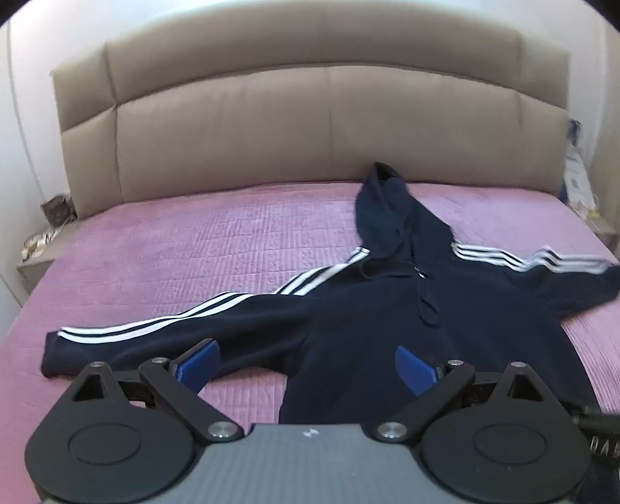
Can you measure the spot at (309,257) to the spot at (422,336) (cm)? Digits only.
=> 27.7
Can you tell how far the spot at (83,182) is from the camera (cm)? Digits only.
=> 73.9
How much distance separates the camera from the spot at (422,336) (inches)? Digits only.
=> 16.2
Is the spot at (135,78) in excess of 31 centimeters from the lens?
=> yes
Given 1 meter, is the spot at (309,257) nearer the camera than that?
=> yes
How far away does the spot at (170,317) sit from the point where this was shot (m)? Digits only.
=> 0.468
